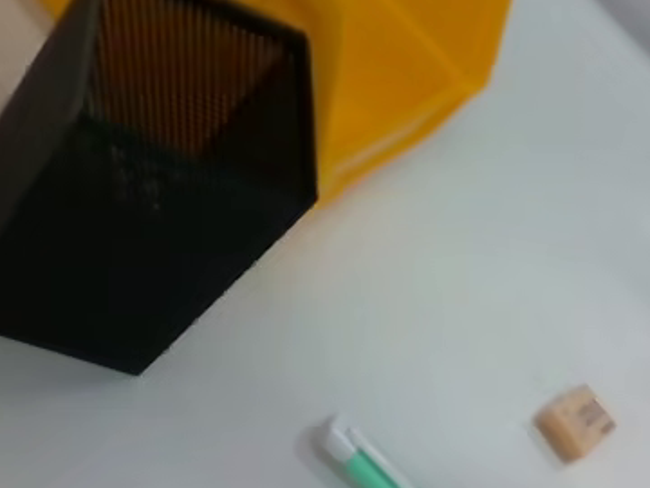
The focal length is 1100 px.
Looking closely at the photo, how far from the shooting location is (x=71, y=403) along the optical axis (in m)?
0.37

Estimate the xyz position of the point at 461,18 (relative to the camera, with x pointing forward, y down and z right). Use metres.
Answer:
(0.480, -0.097, 0.059)

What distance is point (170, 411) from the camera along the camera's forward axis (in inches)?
15.29

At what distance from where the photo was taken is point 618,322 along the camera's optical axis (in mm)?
588

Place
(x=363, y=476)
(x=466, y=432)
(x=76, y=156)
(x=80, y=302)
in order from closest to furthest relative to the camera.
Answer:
(x=76, y=156) < (x=80, y=302) < (x=363, y=476) < (x=466, y=432)

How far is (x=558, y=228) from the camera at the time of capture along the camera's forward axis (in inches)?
23.99

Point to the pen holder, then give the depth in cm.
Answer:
[138,199], 30.6 cm

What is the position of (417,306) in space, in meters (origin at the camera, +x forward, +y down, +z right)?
(0.504, 0.028, 0.041)

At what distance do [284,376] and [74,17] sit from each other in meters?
0.17

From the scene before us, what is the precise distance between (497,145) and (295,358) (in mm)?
236

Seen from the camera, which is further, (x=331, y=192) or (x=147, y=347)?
(x=331, y=192)

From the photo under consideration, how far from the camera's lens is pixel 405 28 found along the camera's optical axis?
1.631ft

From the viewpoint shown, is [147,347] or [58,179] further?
[147,347]

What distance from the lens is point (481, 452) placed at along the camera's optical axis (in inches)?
18.58

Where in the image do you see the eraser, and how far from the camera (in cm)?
(575, 418), 49.5 cm

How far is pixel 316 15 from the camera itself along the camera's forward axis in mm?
365

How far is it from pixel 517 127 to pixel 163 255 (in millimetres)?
367

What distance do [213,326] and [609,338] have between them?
0.786 feet

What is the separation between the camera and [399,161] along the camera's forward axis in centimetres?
56.1
